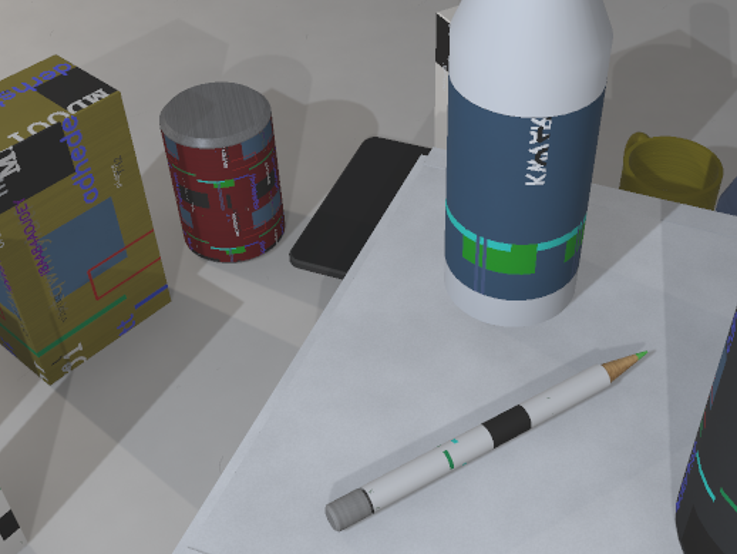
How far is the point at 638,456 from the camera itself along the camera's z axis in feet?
1.13

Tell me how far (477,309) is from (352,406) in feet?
0.21

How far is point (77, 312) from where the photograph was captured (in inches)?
24.82

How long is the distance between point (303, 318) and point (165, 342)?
0.09 m

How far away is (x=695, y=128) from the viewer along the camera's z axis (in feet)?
2.68

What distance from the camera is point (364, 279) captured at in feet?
1.36

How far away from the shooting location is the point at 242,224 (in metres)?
0.69

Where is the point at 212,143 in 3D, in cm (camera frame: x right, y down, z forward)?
(-10.0, -8.6, 64.2)

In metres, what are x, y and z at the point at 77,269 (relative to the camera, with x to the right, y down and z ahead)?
(-0.176, -0.004, 0.614)

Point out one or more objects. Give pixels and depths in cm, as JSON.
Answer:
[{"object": "bottle", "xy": [525, 101], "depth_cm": 31.7}, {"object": "can", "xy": [224, 171], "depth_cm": 65.7}, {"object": "box", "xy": [46, 212], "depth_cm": 57.5}]

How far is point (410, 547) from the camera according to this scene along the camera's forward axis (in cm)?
32.3

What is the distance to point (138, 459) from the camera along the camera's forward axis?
1.967ft

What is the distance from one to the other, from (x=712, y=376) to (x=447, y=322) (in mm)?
104

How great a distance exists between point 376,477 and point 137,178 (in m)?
0.33

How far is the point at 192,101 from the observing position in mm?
673
